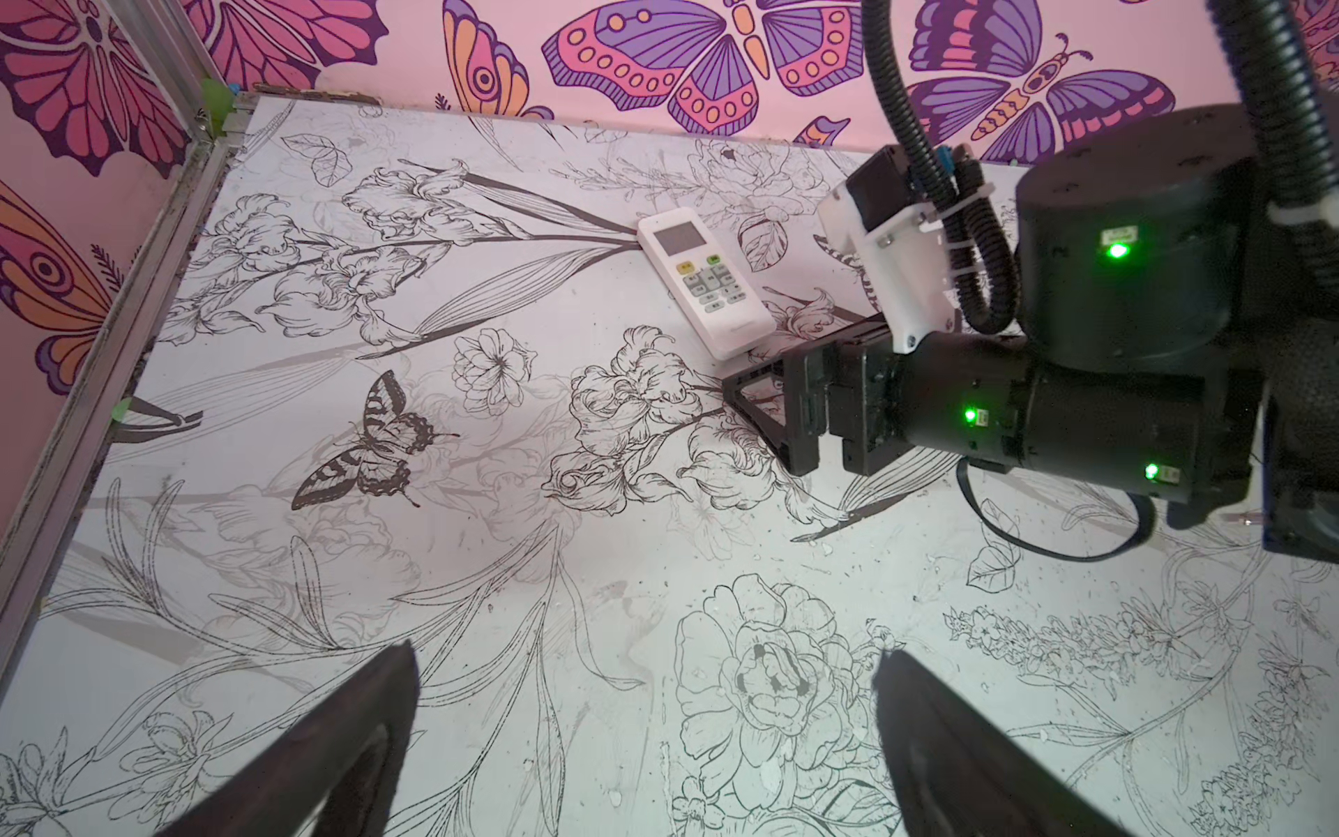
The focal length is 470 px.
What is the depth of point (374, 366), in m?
0.30
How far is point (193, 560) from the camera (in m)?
0.24
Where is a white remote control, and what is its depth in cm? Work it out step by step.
Location: (713, 291)
Opposite edges: (663, 213), (750, 348)
Span in the image = sqrt((750 - 663)^2 + (348 - 213)^2) = 161 px
True span: about 13.0 cm
Depth = focal length * true span / span in the image = 470 * 13.0 / 161 = 38.0 cm
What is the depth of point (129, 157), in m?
0.36
